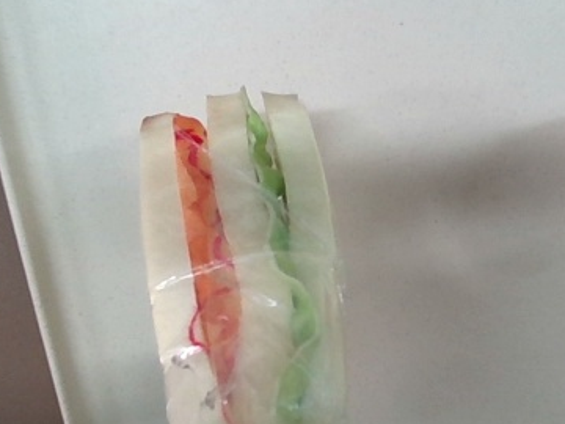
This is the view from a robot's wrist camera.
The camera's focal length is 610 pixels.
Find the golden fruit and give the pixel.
I can't find the golden fruit in this picture.
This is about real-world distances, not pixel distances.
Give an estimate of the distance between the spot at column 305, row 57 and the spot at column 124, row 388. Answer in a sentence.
The spot at column 305, row 57 and the spot at column 124, row 388 sit about 6.1in from each other.
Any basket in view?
no
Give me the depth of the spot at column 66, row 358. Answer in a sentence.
The distance from the camera to the spot at column 66, row 358 is 9.9in.
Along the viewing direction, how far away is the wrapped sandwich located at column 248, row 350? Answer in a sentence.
The camera sees the wrapped sandwich located at column 248, row 350 at a depth of 4.5in.
